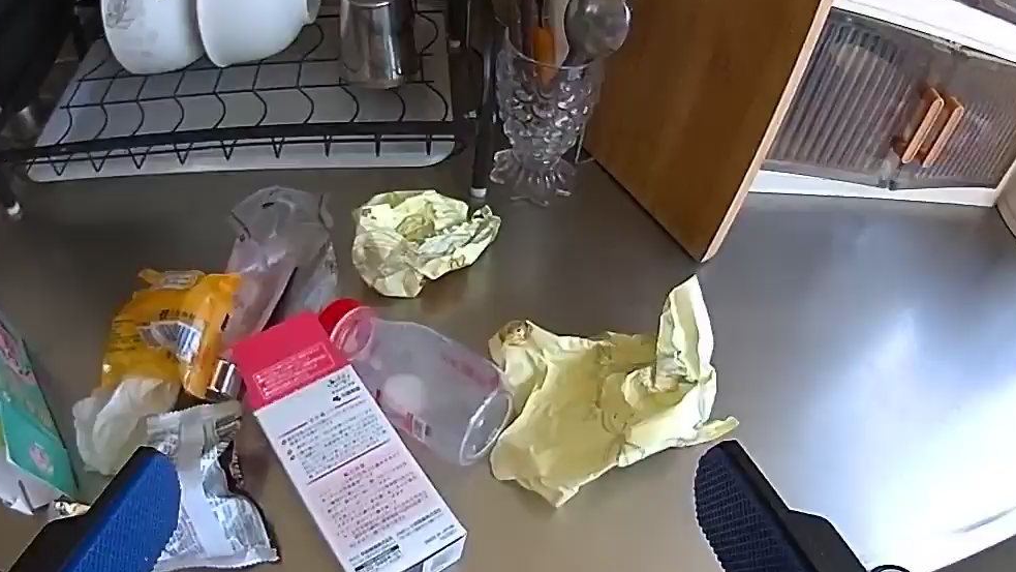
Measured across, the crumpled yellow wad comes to 62 millimetres.
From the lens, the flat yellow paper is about 343 millimetres away.
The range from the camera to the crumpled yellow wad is 413 millimetres.
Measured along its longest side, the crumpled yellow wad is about 90 millimetres.
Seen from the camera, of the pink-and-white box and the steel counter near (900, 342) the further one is the steel counter.
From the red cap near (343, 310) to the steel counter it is 439 millimetres.
